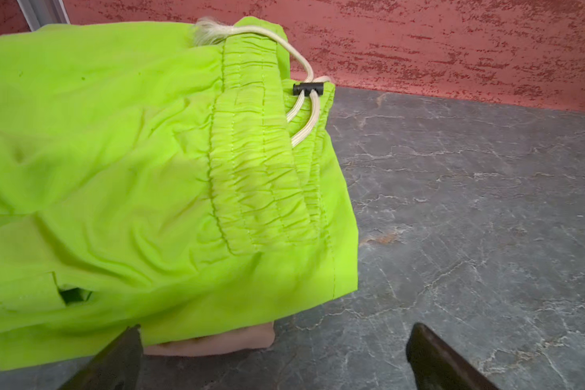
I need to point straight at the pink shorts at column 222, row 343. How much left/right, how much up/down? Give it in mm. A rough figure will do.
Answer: It needs 29 mm left and 59 mm down.
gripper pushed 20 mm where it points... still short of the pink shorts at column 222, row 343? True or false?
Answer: true
